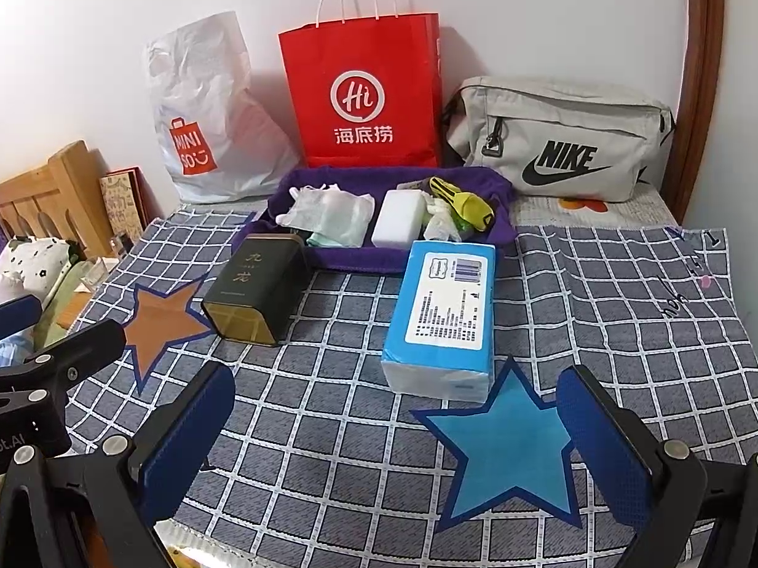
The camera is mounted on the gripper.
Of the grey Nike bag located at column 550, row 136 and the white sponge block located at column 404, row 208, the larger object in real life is the grey Nike bag.
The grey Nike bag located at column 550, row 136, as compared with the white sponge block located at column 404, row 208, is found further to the right in the image.
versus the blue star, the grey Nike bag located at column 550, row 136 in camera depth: farther
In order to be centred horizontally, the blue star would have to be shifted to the left.
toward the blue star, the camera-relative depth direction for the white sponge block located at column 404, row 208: closer
